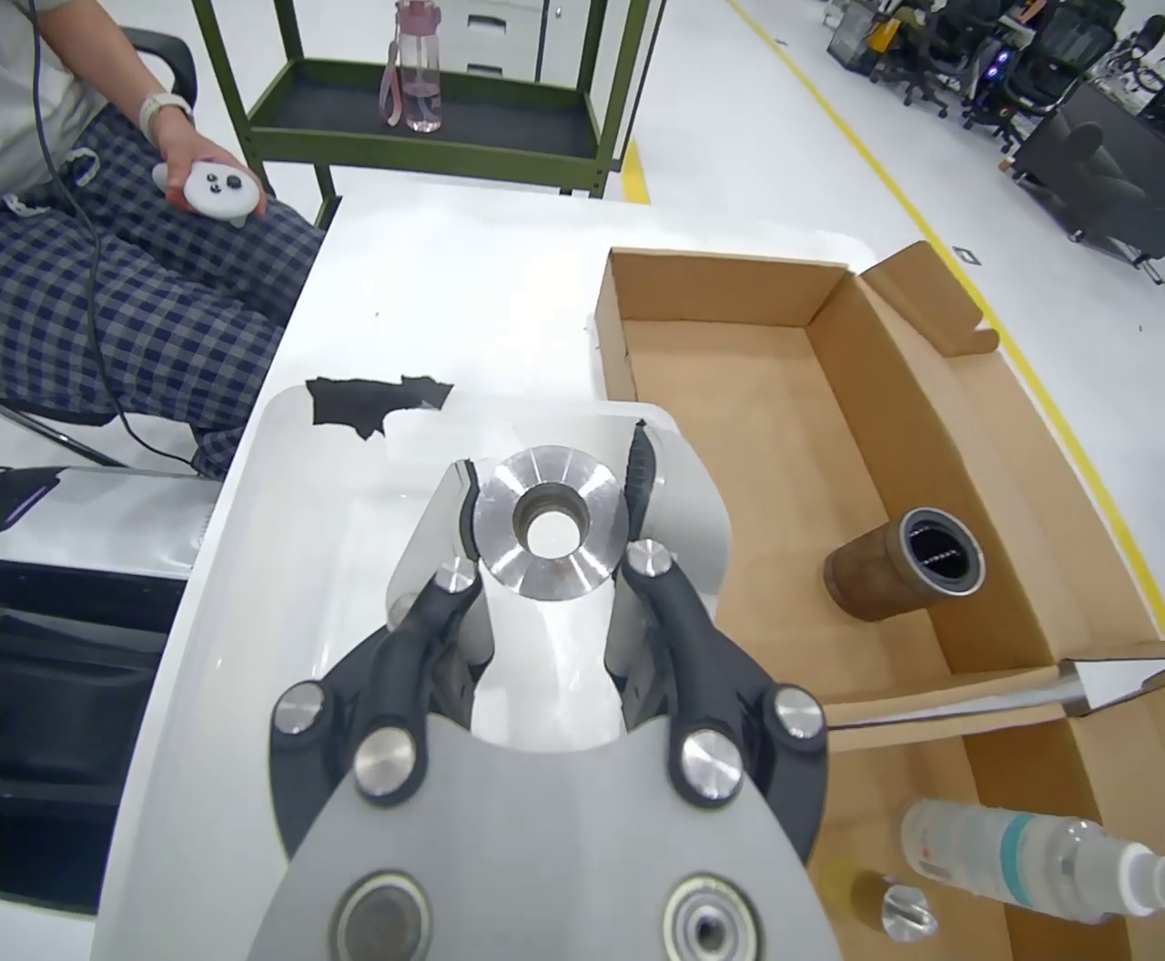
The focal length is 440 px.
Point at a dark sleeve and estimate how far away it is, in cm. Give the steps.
Pixel: (904, 565)
Edges: (825, 586), (977, 542)
Size in pixels = √((977 - 825)² + (586 - 542)²) = 158 px
Real size ≈ 8.7 cm
Distance from the camera = focal length × real size / size in pixels = 440 × 8.7 / 158 = 24.2 cm
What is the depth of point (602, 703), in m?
0.240
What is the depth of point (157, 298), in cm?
39.8
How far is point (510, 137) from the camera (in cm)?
87.3
